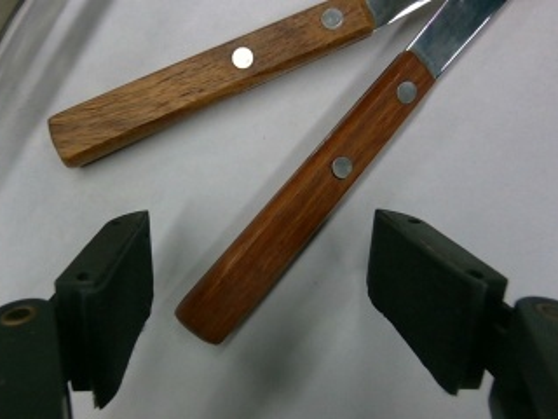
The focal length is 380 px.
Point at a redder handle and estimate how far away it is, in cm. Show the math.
Location: (307, 198)
Edge pixels: (193, 333), (426, 68)
Span in the image = √((426 − 193)² + (333 − 68)²) = 353 px
Real span ≈ 10.0 cm
Distance from the camera = focal length × real span / span in the image = 380 × 10.0 / 353 = 10.8 cm
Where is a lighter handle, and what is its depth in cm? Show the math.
Location: (211, 79)
Edge pixels: (200, 54), (221, 98)
Span in the image = √((221 − 200)² + (98 − 54)²) = 49 px
Real span ≈ 1.4 cm
Distance from the camera = focal length × real span / span in the image = 380 × 1.4 / 49 = 10.9 cm
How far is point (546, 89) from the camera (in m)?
0.11
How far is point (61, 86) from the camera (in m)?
0.12
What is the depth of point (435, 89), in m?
0.11
